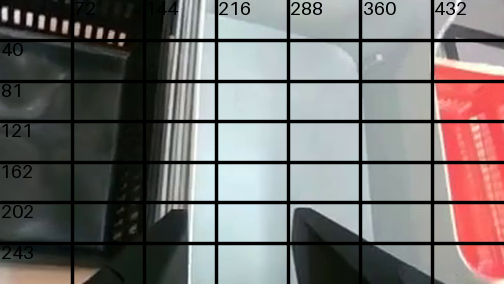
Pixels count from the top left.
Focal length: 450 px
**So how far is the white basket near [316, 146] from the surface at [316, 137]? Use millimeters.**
Approximately 6 millimeters.

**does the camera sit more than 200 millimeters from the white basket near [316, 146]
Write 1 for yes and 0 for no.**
1

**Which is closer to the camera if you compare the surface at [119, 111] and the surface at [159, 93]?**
The surface at [159, 93].

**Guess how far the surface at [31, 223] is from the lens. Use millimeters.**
Approximately 237 millimeters.

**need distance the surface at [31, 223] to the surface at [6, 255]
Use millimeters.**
Approximately 52 millimeters.

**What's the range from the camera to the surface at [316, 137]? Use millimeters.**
Approximately 294 millimeters.

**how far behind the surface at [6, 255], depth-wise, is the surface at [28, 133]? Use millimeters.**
Approximately 67 millimeters.

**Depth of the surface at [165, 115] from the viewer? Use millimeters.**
Approximately 236 millimeters.

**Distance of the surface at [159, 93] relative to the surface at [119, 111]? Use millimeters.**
Approximately 54 millimeters.

